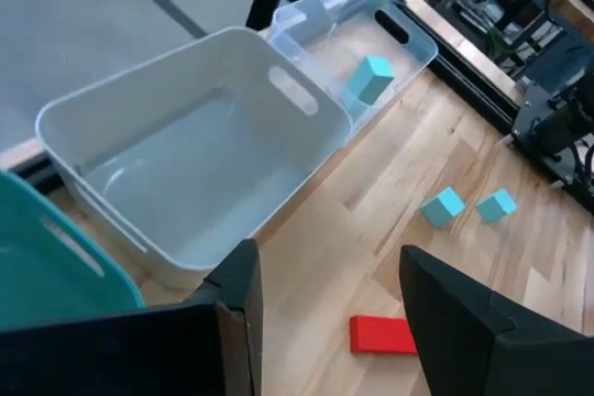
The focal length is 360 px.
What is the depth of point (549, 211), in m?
0.522
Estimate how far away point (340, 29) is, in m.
0.507
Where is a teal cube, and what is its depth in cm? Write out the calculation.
Location: (446, 205)
Edge pixels: (427, 220), (458, 196)
Apparent size = √((458 - 427)² + (220 - 196)²) = 39 px
Physical size ≈ 4.2 cm
Distance = focal length × physical size / apparent size = 360 × 4.2 / 39 = 38.8 cm
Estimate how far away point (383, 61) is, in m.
0.405
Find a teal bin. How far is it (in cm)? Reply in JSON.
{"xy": [46, 276], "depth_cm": 22.7}
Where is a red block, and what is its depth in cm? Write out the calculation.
Location: (380, 334)
Edge pixels: (382, 353), (384, 318)
Apparent size = √((384 - 382)² + (353 - 318)²) = 35 px
Physical size ≈ 2.8 cm
Distance = focal length × physical size / apparent size = 360 × 2.8 / 35 = 28.8 cm
